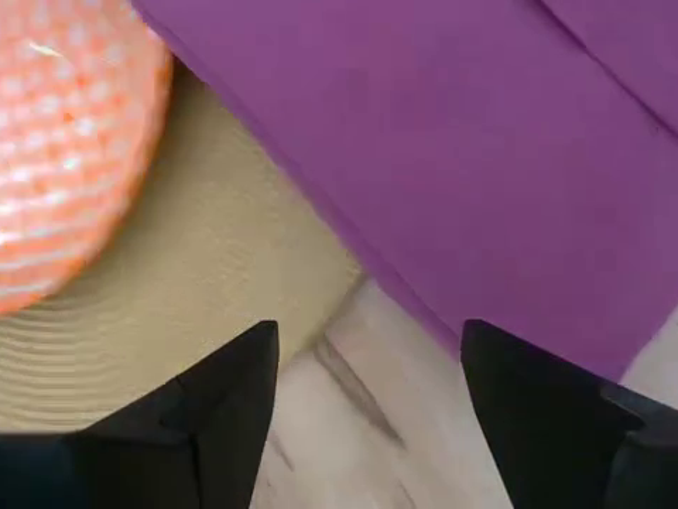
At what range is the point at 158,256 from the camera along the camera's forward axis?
0.187m

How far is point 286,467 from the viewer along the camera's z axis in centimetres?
17.9

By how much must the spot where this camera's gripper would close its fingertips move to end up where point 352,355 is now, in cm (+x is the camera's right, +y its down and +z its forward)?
(-0.2, 1.8, 6.2)

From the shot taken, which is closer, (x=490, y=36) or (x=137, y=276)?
(x=490, y=36)

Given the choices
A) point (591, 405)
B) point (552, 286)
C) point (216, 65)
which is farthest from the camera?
point (216, 65)

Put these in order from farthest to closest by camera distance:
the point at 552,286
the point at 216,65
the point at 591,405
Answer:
the point at 216,65 → the point at 552,286 → the point at 591,405

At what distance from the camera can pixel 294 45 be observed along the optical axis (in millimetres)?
167

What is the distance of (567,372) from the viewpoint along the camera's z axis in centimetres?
7.7

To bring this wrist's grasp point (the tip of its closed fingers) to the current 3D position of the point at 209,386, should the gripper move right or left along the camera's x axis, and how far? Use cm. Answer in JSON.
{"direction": "left", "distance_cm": 2.7}

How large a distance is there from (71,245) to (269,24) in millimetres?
117

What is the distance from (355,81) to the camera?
0.163 meters

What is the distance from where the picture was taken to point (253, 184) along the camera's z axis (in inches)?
6.98

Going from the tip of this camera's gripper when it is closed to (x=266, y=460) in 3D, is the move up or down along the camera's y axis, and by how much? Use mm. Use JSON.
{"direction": "down", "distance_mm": 63}

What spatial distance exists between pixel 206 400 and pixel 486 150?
12.7 cm

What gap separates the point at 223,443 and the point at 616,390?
0.060 m

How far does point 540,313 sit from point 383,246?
0.185 ft

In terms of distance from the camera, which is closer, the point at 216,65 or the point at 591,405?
the point at 591,405

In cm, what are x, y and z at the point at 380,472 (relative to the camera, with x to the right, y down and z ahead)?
(1.5, 8.1, 17.0)

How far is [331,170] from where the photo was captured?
16.6 cm

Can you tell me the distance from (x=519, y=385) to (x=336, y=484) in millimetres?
119

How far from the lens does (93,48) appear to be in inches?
7.30

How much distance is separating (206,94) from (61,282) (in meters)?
0.095

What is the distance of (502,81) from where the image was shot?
154mm

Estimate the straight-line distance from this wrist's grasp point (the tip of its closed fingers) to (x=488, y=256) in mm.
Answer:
66

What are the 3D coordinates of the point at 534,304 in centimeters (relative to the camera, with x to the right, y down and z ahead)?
(6.5, 1.7, 15.3)

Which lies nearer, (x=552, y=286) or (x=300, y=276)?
(x=552, y=286)

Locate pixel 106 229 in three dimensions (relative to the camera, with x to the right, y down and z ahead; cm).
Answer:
(-9.0, -1.0, 17.5)
